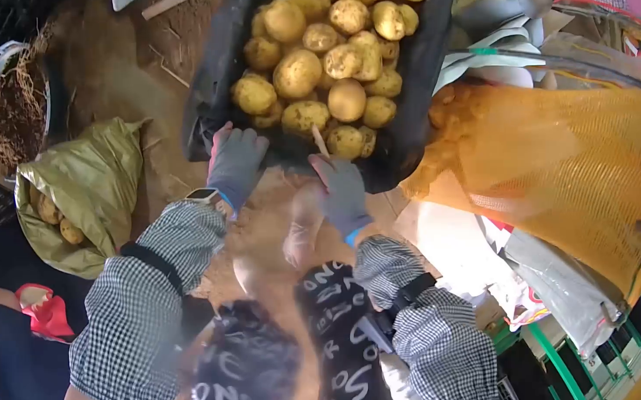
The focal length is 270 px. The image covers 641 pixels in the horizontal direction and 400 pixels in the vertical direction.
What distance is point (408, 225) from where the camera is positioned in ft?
3.015

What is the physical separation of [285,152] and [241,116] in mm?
112

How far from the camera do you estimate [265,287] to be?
812mm

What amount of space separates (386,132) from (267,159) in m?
0.241

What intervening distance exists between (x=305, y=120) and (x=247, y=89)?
4.45 inches

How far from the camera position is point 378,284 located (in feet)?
1.147

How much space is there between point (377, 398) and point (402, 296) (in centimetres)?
17.8

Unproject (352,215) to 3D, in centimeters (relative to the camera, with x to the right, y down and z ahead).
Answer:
(4.7, 2.4, 40.0)

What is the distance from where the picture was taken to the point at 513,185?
601 mm

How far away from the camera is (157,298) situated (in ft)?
0.589

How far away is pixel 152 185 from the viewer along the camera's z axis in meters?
0.686

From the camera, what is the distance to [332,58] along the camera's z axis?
15.68 inches

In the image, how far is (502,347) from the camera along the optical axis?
136.2 centimetres

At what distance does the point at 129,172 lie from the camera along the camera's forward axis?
58.0 cm

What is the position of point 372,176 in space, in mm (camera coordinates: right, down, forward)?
(98, -44, 503)

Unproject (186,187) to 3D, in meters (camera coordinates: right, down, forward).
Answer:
(-0.380, -0.037, 0.698)
